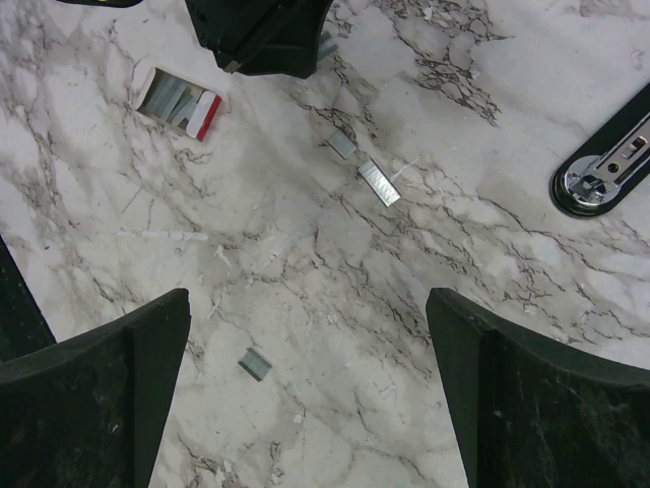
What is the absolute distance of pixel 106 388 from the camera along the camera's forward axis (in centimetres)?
9.0

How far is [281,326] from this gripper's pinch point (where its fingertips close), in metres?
0.142

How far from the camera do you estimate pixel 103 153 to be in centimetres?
34.8

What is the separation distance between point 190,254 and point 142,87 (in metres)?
0.150

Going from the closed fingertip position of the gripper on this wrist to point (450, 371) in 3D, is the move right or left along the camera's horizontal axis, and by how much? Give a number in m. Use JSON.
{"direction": "right", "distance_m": 0.045}

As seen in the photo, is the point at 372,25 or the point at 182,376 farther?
the point at 182,376

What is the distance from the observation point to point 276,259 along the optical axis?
0.288 metres

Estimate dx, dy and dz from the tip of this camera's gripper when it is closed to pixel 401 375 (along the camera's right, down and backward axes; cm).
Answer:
(5.5, 6.5, -10.6)

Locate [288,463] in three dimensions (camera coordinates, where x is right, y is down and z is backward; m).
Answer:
(-0.026, 0.150, -0.274)

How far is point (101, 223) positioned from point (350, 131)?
0.229 m

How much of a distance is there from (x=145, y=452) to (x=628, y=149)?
0.250 metres

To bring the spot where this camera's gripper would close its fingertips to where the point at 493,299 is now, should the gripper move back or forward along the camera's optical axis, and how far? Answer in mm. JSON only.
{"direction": "forward", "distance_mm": 93}

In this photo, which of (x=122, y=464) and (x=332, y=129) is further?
(x=332, y=129)

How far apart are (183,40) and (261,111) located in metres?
0.103

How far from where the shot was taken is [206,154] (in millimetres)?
314

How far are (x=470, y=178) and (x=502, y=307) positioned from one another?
82 millimetres

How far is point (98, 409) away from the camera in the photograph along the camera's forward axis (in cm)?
8.6

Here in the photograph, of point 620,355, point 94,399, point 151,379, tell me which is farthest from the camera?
point 620,355

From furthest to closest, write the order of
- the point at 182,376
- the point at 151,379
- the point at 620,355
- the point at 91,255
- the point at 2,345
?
the point at 2,345, the point at 91,255, the point at 182,376, the point at 620,355, the point at 151,379

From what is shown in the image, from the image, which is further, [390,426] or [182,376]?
[182,376]

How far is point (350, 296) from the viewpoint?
26.9 centimetres

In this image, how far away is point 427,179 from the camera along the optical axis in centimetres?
26.0

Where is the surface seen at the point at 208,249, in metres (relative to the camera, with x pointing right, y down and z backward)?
(-0.091, 0.003, -0.307)

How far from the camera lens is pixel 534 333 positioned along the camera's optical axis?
9.7cm

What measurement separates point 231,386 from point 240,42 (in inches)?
8.93

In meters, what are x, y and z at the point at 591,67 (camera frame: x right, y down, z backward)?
(0.158, -0.106, -0.235)

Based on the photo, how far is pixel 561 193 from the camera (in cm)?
23.0
